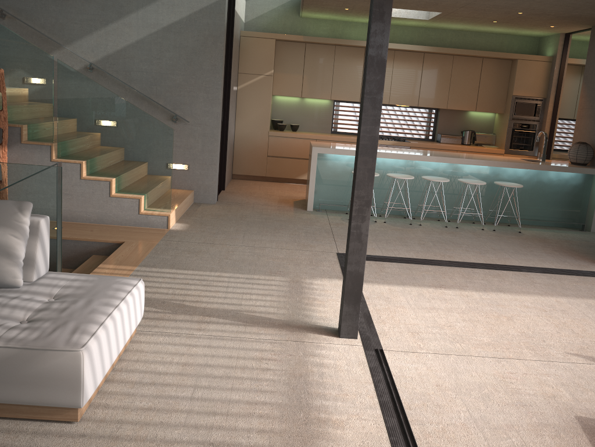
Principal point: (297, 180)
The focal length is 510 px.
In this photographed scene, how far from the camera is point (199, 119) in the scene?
6.94 meters

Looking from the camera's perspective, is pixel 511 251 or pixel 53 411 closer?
pixel 53 411

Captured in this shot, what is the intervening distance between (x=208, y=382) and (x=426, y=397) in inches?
48.4

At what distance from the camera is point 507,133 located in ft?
29.8

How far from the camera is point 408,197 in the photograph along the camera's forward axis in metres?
7.34

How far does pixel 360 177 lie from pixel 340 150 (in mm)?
3760

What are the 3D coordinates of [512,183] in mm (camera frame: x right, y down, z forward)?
(2963, 45, 7068)

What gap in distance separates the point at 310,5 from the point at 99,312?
639 centimetres

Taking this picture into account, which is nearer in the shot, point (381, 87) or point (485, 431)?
point (485, 431)

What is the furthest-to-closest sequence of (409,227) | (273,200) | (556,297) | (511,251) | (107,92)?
1. (273,200)
2. (409,227)
3. (511,251)
4. (107,92)
5. (556,297)

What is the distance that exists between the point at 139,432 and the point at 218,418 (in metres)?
0.38

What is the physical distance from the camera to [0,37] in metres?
5.45

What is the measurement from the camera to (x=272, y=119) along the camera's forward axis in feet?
30.9

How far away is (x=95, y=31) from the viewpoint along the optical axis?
22.1 ft

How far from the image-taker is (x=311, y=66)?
906cm

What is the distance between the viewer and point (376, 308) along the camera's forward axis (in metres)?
4.08

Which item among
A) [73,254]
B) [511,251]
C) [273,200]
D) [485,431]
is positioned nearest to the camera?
[485,431]

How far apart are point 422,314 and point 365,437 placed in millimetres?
1688

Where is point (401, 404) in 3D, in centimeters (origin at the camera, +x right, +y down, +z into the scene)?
(57, 122, 279)

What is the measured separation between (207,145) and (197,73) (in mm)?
968

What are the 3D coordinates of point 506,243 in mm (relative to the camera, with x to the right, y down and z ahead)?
(2569, 774, 6296)

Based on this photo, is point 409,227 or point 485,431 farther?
point 409,227

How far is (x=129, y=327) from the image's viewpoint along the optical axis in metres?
3.00
